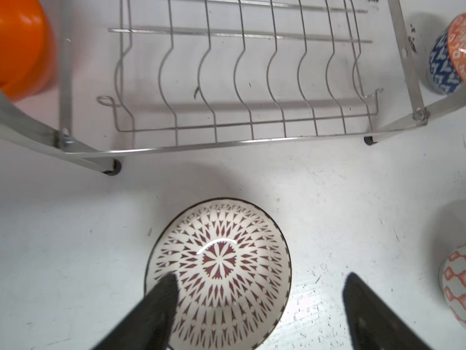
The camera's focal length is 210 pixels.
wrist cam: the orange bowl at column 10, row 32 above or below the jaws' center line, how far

up by 0.100 m

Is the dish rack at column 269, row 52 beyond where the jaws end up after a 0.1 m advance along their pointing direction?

yep

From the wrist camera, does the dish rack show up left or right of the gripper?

right

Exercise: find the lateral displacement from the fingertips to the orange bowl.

left by 0.219 m

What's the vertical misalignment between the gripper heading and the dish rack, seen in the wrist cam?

up by 0.084 m

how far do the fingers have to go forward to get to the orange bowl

approx. 0.157 m

